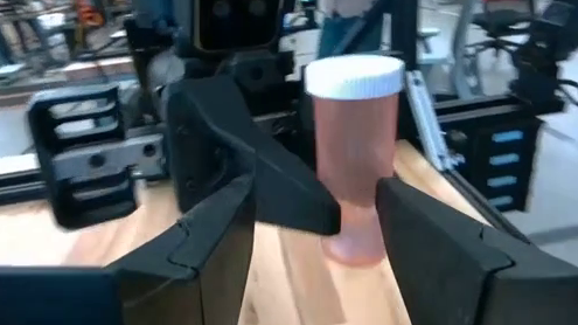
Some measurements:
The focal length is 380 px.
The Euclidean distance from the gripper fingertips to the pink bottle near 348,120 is 0.023 m.
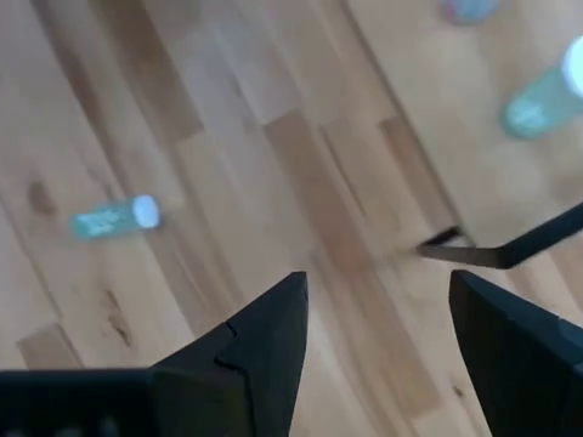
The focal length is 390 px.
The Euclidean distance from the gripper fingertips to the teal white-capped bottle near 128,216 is 0.284 m.
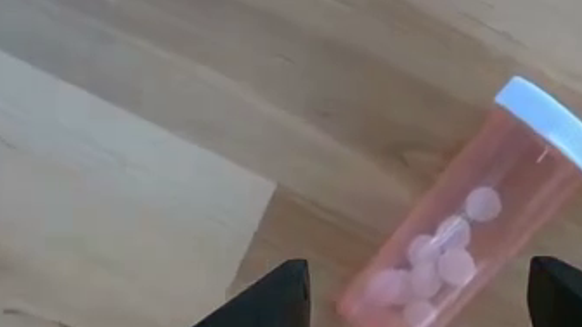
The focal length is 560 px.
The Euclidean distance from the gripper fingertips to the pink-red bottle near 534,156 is 0.042 m.
